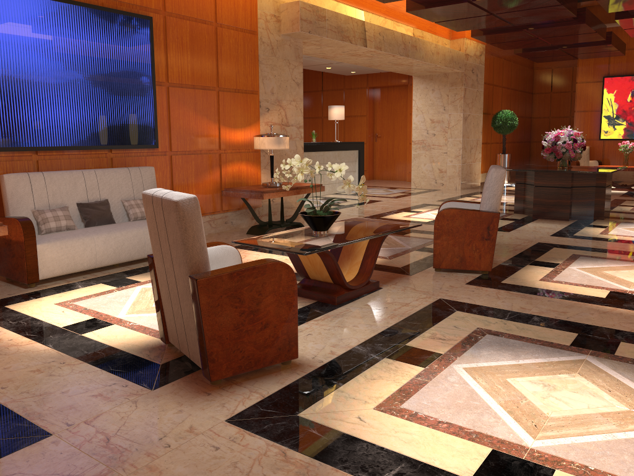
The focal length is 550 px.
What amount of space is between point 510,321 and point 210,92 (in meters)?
4.79

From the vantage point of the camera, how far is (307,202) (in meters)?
10.6

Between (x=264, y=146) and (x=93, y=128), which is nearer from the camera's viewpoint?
(x=93, y=128)

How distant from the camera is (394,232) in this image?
4.39 m

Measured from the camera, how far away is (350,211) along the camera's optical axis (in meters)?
9.37

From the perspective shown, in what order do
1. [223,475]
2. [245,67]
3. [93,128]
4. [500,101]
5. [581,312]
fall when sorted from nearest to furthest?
1. [223,475]
2. [581,312]
3. [93,128]
4. [245,67]
5. [500,101]

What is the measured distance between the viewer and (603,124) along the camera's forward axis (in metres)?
15.3

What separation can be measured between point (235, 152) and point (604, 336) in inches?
205

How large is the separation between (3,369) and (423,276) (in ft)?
10.8

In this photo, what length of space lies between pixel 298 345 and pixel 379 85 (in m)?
13.4

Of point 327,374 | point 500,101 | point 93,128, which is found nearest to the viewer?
point 327,374

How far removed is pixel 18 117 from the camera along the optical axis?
16.6ft

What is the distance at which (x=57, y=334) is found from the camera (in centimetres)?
351

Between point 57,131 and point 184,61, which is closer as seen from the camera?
point 57,131

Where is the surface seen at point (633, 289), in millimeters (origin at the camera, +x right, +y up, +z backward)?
(2562, -596, -4439)

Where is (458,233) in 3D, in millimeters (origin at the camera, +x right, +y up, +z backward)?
(1274, -161, -4941)

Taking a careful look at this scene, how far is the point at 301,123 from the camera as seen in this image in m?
8.57

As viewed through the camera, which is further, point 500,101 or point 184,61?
point 500,101

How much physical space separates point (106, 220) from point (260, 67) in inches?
134

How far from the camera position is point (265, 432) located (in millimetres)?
2315

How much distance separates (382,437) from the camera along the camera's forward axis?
228 cm

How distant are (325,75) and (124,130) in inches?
448

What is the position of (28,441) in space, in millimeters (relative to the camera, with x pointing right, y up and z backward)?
(-1190, -929, -2261)
